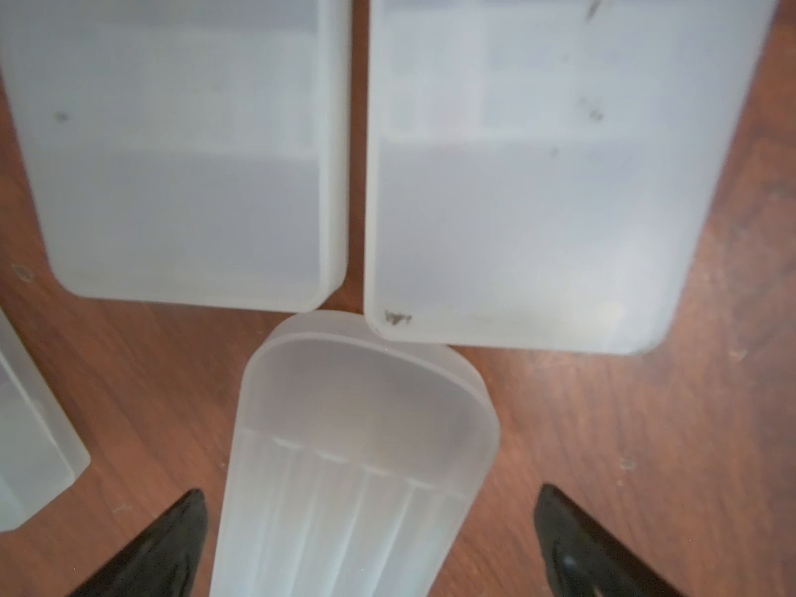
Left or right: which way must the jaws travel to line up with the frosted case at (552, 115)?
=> From what I can see, right.
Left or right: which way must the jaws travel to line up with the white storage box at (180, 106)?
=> From what I can see, left.
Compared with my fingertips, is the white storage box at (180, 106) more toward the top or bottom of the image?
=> The white storage box at (180, 106) is closer to the top edge than the fingertips.
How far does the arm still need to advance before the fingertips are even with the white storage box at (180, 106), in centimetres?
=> That'd be 1.6 centimetres.
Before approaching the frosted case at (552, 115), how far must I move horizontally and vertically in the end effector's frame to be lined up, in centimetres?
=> Move 3.5 centimetres right and 9.0 centimetres up.
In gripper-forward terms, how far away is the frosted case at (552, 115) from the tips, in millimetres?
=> 13 millimetres or so.
